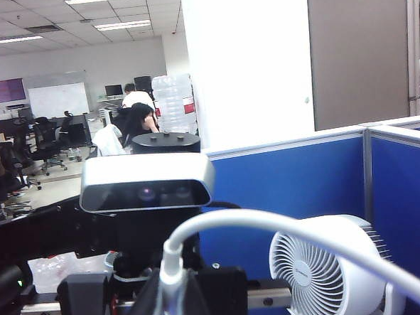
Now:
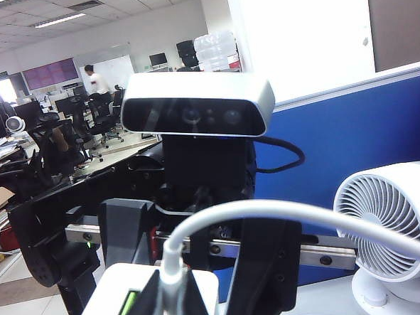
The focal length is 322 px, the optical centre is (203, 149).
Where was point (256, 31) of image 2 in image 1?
[211, 78]
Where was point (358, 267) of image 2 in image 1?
[289, 314]
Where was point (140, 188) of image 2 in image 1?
[85, 231]
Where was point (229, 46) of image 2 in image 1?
[185, 89]
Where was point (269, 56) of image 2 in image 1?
[222, 102]
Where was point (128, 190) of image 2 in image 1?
[72, 233]
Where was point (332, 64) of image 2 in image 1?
[277, 116]
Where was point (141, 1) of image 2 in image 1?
[102, 32]
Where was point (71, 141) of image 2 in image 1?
[8, 165]
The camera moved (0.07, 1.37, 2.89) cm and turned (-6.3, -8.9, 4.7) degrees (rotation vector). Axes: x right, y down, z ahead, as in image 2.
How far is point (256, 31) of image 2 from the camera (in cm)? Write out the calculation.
In image 1: (211, 78)
Lens distortion: small
Corrected for the turn = (211, 78) rotated by (6.3, 8.9, -4.7) degrees = (255, 36)
Disparity in y = 36 - 31 = 5 px, too small to triangulate
Depth ~ 189.3 cm
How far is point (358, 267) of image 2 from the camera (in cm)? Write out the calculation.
In image 1: (289, 314)
Lens distortion: small
Corrected for the turn = (289, 314) rotated by (6.3, 8.9, -4.7) degrees = (352, 270)
Disparity in x = 352 - 358 = -6 px, too small to triangulate
Depth ~ 74.6 cm
